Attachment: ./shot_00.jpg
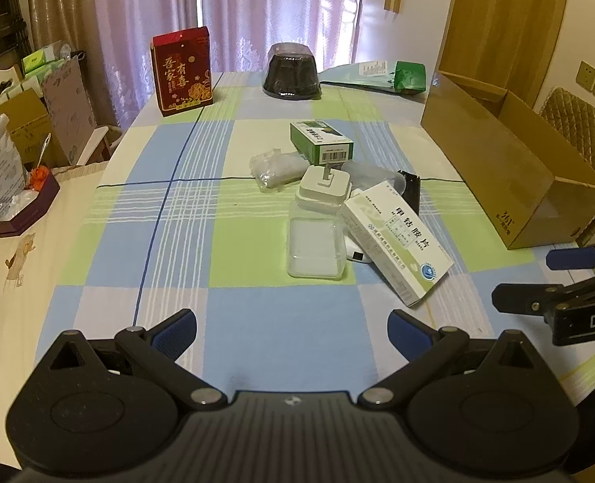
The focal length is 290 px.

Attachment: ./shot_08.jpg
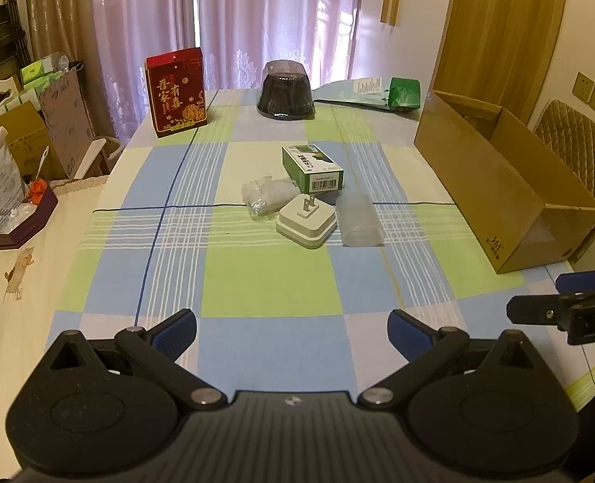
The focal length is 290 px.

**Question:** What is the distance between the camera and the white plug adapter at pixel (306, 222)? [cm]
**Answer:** about 34.3 centimeters

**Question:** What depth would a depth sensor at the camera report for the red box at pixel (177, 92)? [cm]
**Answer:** about 45.5 centimeters

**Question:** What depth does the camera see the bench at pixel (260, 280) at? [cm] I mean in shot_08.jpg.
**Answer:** about 31.6 centimeters

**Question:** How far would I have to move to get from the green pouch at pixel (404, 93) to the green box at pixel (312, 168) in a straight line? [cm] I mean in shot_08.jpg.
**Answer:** about 42.3 centimeters

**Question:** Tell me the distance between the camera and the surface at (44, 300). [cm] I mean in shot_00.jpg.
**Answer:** about 48.5 centimeters

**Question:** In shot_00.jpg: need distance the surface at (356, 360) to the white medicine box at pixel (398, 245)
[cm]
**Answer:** about 11.5 centimeters

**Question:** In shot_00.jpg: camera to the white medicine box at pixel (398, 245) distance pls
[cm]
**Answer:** about 27.2 centimeters

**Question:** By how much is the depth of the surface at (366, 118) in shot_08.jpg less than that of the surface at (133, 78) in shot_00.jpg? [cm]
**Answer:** 62.9 centimeters

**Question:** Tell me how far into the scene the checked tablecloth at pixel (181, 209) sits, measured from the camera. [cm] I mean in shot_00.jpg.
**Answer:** about 33.9 centimeters

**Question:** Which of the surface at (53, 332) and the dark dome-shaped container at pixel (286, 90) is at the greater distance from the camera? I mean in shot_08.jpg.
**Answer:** the dark dome-shaped container at pixel (286, 90)

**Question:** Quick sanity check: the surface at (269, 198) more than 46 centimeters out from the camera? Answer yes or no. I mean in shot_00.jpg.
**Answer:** no

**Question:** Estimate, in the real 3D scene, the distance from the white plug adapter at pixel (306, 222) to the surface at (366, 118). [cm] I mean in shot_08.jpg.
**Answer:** about 39.4 centimeters

